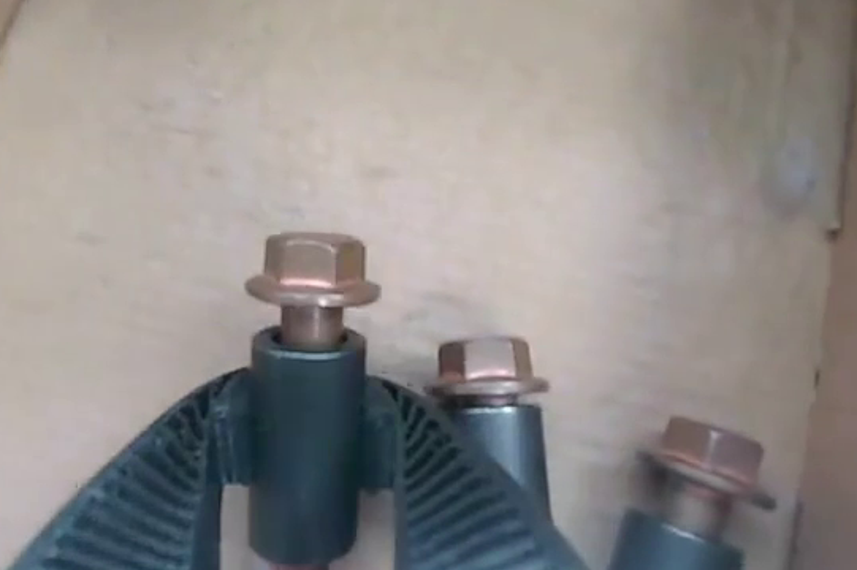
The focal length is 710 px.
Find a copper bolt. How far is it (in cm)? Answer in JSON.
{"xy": [312, 274], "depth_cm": 10.8}
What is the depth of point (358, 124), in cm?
16.5
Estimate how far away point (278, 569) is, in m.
0.117
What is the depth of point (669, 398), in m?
0.141
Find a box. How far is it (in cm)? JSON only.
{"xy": [577, 100], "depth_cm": 15.8}
